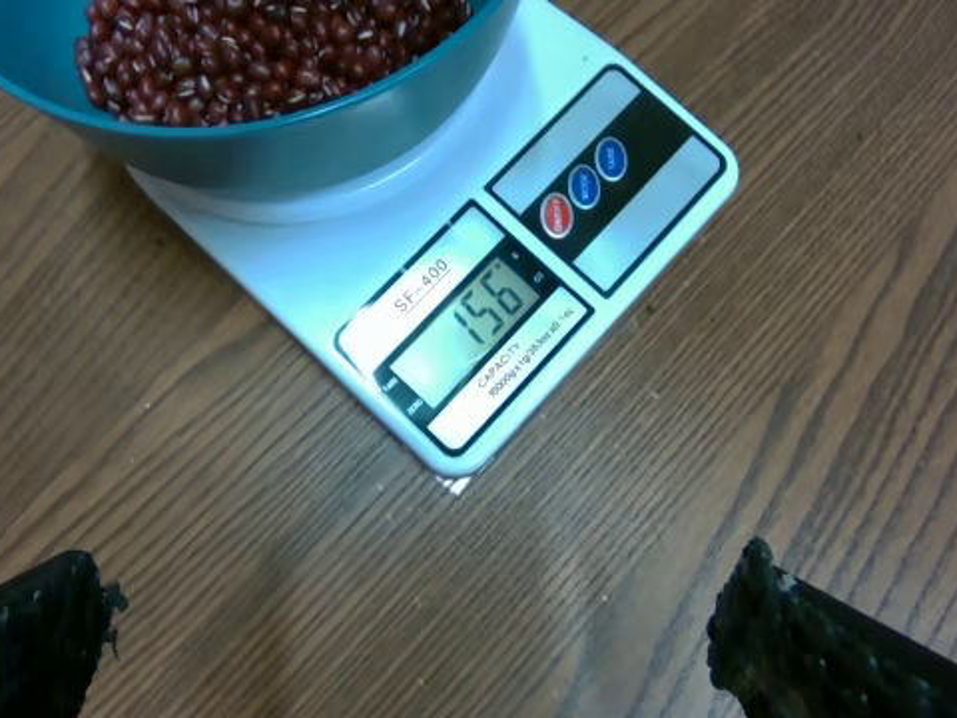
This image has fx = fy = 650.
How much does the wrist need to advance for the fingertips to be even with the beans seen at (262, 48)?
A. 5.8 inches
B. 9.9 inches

A

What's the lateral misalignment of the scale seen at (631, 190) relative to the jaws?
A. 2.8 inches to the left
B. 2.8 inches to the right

B

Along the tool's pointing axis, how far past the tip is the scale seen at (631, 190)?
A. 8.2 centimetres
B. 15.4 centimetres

B

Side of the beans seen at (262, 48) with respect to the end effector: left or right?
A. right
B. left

B

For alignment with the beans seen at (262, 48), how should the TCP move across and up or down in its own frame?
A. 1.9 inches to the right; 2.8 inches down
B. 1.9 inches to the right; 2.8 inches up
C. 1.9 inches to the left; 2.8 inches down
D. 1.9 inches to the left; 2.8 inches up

D

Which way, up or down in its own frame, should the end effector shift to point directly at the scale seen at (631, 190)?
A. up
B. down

A

